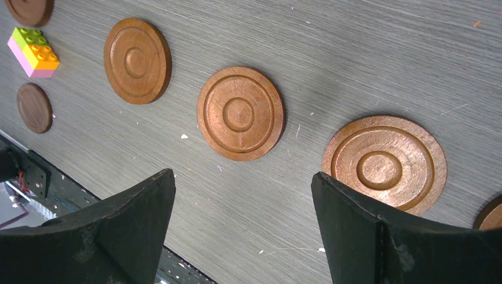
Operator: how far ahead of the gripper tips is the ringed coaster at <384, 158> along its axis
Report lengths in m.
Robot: 0.067 metres
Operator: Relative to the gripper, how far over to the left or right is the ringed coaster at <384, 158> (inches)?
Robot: right by 5.4 inches
